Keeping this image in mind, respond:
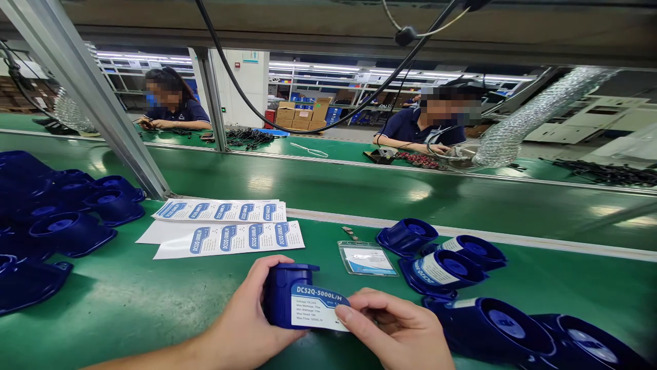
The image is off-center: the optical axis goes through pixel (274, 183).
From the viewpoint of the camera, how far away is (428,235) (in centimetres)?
31.3

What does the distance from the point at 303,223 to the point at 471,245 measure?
307mm

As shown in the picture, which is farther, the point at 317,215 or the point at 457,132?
the point at 457,132

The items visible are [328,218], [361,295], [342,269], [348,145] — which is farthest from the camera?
[348,145]

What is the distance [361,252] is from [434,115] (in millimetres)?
1205

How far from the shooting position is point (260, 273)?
0.714 feet

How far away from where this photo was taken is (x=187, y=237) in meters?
0.344

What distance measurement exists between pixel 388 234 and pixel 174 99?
4.646 feet

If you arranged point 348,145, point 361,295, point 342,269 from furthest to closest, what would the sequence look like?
point 348,145 → point 342,269 → point 361,295

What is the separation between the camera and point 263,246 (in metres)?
0.336

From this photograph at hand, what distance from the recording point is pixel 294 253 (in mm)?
327

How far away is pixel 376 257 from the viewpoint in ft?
1.095

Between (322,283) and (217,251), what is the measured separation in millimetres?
210

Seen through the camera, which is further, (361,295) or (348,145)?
(348,145)

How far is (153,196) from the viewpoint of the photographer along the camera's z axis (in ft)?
1.464

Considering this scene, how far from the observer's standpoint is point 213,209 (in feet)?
1.354

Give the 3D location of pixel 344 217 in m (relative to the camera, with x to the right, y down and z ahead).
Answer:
(0.191, 0.121, 0.436)

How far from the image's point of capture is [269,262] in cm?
22.8

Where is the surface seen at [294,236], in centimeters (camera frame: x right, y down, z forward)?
(4.4, 15.4, 35.4)

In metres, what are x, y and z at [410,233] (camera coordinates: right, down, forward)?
(0.265, 0.126, 0.311)

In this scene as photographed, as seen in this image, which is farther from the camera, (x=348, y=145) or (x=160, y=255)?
(x=348, y=145)

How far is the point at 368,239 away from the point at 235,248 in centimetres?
30.1

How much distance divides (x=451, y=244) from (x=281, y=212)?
1.126 ft
